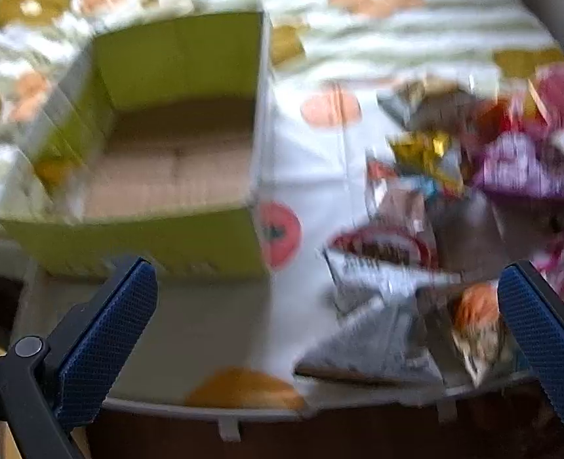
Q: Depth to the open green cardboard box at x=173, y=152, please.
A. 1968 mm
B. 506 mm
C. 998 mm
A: B. 506 mm
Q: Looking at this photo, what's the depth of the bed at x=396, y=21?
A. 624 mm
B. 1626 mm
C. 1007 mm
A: C. 1007 mm
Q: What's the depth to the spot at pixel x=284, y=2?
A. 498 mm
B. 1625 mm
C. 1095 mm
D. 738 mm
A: C. 1095 mm
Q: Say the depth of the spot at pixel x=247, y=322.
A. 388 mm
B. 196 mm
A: A. 388 mm
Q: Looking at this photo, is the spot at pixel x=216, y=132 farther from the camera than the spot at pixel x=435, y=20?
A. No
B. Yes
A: A. No
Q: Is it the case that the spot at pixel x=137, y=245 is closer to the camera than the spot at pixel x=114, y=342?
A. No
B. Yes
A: A. No
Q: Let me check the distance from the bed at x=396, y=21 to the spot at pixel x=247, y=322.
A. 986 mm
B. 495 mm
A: A. 986 mm
